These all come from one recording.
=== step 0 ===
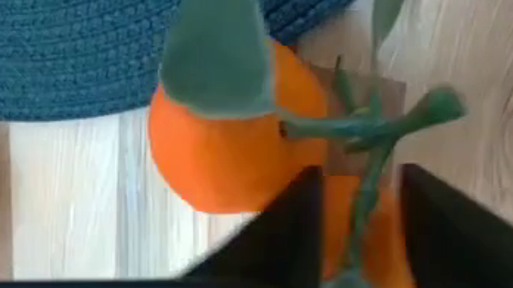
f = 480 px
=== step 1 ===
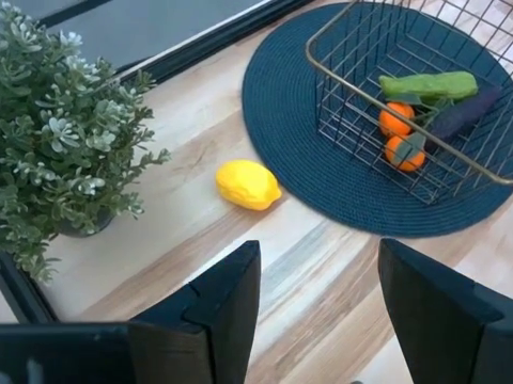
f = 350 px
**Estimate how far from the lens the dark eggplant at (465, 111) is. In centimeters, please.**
40.0 cm

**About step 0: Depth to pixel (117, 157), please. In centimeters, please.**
16.5 cm

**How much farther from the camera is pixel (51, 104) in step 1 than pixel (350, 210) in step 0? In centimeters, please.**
10.6 cm

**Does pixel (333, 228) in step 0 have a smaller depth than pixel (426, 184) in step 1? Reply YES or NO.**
YES

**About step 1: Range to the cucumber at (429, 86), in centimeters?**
40.5 cm

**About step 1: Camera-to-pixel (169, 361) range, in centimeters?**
4.6 cm

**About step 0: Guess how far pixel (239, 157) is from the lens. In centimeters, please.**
11.5 cm

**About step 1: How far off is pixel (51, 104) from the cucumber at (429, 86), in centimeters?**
38.9 cm

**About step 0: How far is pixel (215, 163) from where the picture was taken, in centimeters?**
11.5 cm

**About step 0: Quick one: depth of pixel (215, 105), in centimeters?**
9.5 cm

